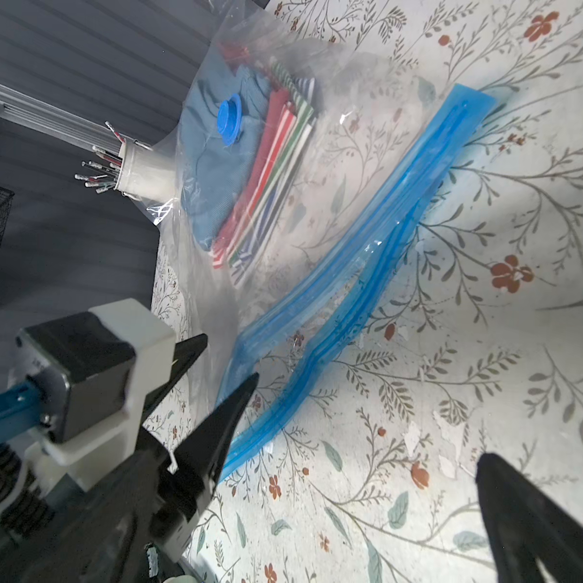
(1) Could you tell me how far to the left or right the round blue valve cap is from the fingers in centimetres? A rough figure will do. Say it as you would aloud.
Solution: left: ten centimetres
(2) Vertically, in the tool's frame, how far is it from the tool tip's line to the round blue valve cap in centimetres? A rough figure will do. Say it as you would aloud.
Solution: up: nine centimetres
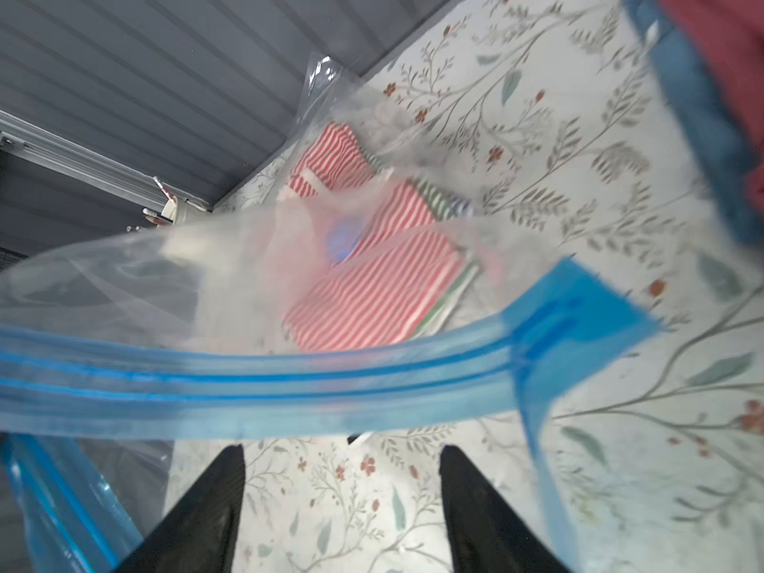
(3) Could you tell me how far to the left or right the blue garment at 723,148 is from the fingers in centimetres? A rough figure will do. Say it as you would aloud.
Solution: right: twenty centimetres
(4) Vertically, in the tool's frame, how far is it from the tool tip's line to the blue garment in centimetres? A rough figure will do. Say it as you would aloud.
Solution: up: seven centimetres
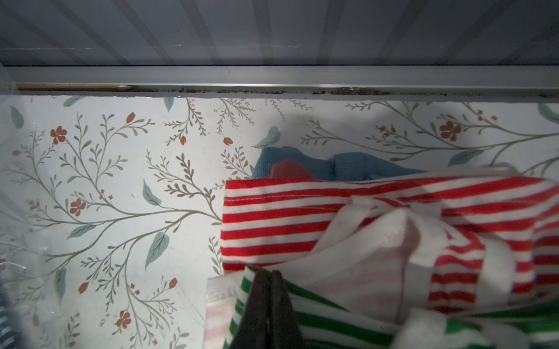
(5) Could you tell me how far to the left or right the blue garment at 350,166 is from the fingers in centimetres? A rough figure will do. Say it as you would aloud.
Solution: right: six centimetres
(6) Vertically, in the tool's frame, how far is it from the tool tip's line to the blue garment at 350,166 in centimetres? A rough figure will do. Say it as you would aloud.
Solution: up: three centimetres
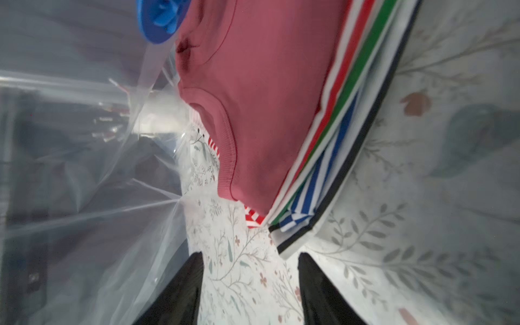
(7) Could you tell me how far to the left or right the striped cloth at 304,204 is from the fingers in centimetres? A rough figure will do. Say it as you would aloud.
Solution: right: three centimetres
(8) Vertically, in the tool's frame, how far is it from the tool tip's line to the red garment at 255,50 in centimetres? A rough figure will do. Say it as you would aloud.
Solution: up: ten centimetres
